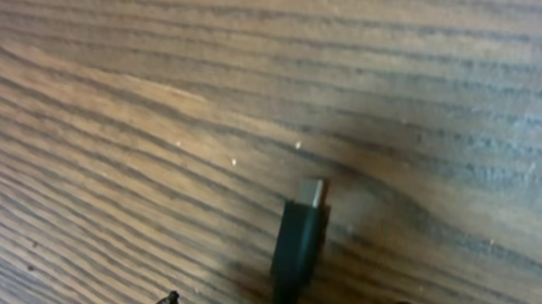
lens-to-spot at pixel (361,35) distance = 4.4 inches.
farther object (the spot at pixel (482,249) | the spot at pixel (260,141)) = The spot at pixel (260,141).
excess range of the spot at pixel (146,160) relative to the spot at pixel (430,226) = 1.1 inches.
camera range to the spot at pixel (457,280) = 3.8 inches.
